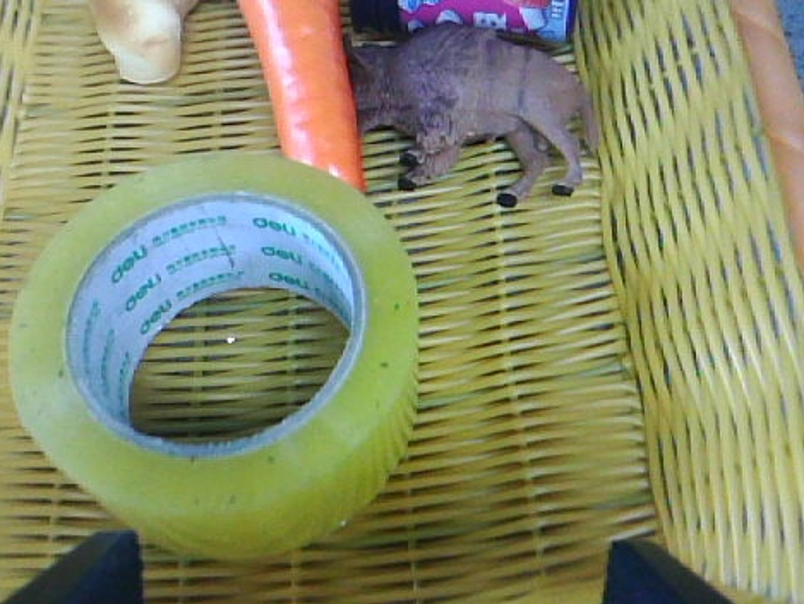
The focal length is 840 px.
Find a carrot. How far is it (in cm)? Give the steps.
Position in the image: (295, 33)
Edges: (271, 99), (350, 86)
Size in pixels = sqrt((350 - 271)^2 + (99 - 86)^2) = 80 px
True size: about 2.7 cm
Depth = focal length * true size / size in pixels = 840 * 2.7 / 80 = 28.4 cm
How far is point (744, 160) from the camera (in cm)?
23.2
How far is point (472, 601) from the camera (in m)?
0.23
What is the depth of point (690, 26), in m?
0.26
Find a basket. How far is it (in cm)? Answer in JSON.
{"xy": [648, 344], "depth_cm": 25.2}
